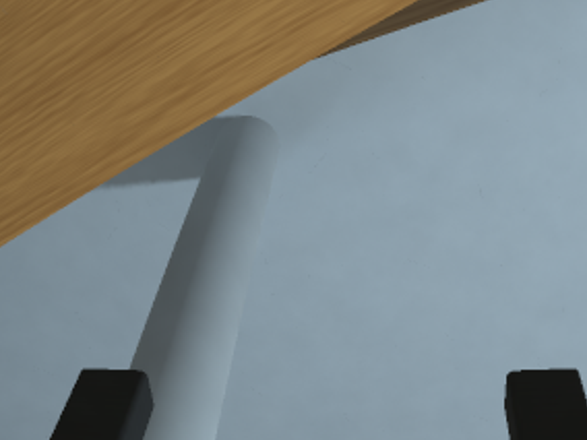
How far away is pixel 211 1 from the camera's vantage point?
404 millimetres

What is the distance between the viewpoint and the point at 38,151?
0.452 metres

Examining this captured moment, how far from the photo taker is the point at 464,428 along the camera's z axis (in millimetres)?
1465

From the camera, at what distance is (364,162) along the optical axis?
122.9 cm

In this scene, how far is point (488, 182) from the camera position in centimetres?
122.9

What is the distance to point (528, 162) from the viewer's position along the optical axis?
1.207m

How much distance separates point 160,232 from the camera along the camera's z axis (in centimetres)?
131.7
